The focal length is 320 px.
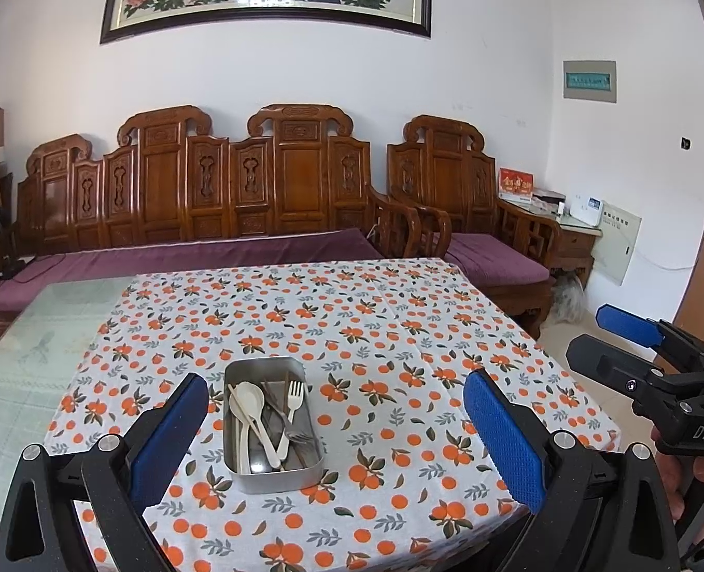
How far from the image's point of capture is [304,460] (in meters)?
0.383

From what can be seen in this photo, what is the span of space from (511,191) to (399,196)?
0.845 metres

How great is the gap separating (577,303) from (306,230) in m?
1.702

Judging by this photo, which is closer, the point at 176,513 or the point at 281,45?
the point at 176,513

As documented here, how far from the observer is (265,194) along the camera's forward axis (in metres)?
1.462

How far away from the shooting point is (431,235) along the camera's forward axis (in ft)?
4.109

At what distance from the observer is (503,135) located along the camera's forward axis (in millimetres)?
1721

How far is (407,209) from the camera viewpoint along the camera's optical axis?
1.119m

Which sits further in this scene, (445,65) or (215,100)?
(445,65)

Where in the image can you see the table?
[42,347]

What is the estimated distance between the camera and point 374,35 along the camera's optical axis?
1.314m

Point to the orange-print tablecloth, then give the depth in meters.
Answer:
[390,347], 0.623 meters

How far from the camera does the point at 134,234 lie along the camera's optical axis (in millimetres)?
1322

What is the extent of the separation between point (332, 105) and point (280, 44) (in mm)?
437

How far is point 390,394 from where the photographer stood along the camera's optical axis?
511mm

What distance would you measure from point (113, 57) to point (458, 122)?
77.97 inches

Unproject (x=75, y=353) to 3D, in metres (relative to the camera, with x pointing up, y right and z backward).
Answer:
(-0.147, -0.590, -0.480)

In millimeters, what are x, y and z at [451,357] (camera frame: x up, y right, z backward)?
(-141, 200, -606)

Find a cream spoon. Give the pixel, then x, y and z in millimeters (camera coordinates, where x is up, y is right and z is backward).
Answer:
(251, 399), at (-171, -150, -441)

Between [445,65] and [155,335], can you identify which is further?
[445,65]

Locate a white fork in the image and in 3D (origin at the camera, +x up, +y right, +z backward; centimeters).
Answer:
(292, 402), at (-18.3, -9.2, -47.3)
